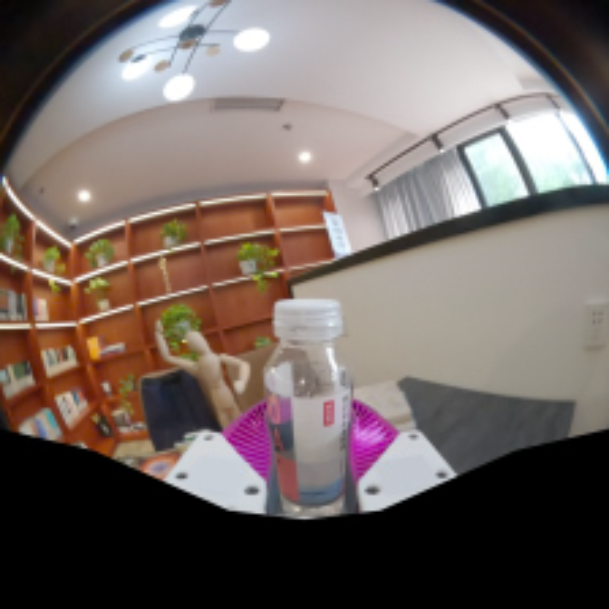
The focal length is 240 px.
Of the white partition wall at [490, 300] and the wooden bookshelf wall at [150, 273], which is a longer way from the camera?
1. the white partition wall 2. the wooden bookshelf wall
2
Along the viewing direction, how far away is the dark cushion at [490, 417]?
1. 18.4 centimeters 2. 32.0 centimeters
2
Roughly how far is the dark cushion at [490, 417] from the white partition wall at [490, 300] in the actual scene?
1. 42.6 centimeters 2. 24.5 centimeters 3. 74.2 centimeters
2
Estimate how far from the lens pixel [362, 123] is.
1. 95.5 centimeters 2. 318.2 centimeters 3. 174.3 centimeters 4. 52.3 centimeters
3
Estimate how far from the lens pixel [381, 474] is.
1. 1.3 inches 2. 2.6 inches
2
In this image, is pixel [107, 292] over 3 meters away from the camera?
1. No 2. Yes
1
